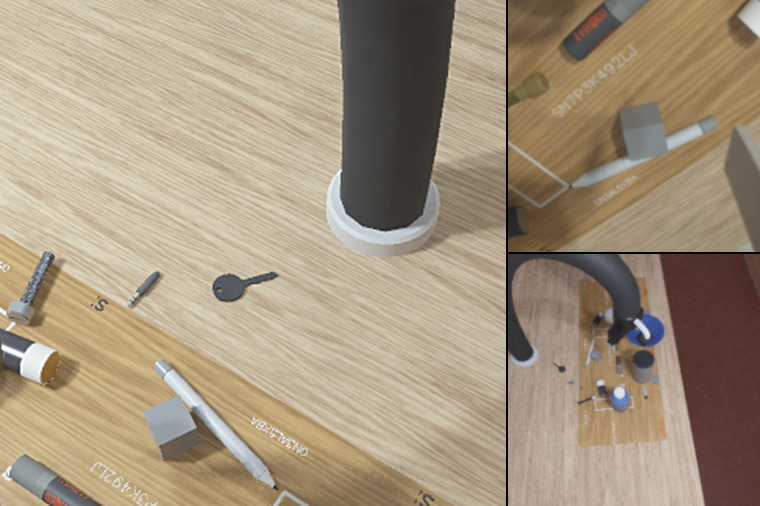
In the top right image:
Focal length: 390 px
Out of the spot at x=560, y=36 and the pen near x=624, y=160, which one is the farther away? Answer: Of the spot at x=560, y=36 and the pen near x=624, y=160, the one with the larger depth is the pen near x=624, y=160.
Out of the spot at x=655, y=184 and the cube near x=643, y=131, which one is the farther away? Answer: Of the spot at x=655, y=184 and the cube near x=643, y=131, the one with the larger depth is the spot at x=655, y=184.
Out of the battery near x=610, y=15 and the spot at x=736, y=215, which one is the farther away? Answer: Of the battery near x=610, y=15 and the spot at x=736, y=215, the one with the larger depth is the spot at x=736, y=215.
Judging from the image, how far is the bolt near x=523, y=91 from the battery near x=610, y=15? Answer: The actual distance between the bolt near x=523, y=91 and the battery near x=610, y=15 is close to 3 in.
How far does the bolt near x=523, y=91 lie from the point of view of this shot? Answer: The distance between the lens and the bolt near x=523, y=91 is 10 in.
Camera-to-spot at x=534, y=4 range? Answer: In camera coordinates, the spot at x=534, y=4 has a depth of 9 in.
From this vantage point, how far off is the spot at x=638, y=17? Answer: The distance between the lens and the spot at x=638, y=17 is 9 in.
